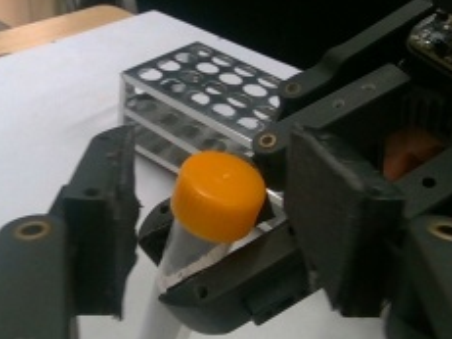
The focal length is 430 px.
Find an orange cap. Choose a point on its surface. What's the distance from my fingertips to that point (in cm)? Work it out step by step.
Where the fingertips would meet: at (205, 162), depth: about 11.2 cm
Orange cap: at (218, 196), depth: about 9.4 cm
Ahead = object depth - fingertip depth = 9.4 - 11.2 = -1.8 cm
Right of the fingertips: about 0.1 cm
Down from the fingertips: about 0.7 cm
Total distance = sqrt(ahead^2 + right^2 + down^2) = sqrt((-1.8)^2 + 0.1^2 + 0.7^2) = 1.9 cm
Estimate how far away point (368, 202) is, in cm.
6.7
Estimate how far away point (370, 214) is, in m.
0.068
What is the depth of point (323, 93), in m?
0.140
